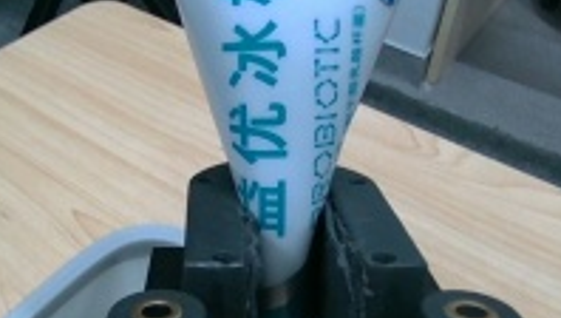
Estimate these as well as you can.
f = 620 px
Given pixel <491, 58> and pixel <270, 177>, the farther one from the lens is pixel <491, 58>.
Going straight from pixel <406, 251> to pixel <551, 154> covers 1.36 meters.
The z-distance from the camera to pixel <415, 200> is 0.35 meters.
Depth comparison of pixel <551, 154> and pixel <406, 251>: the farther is pixel <551, 154>.
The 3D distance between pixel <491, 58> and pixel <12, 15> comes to 1.25 meters.
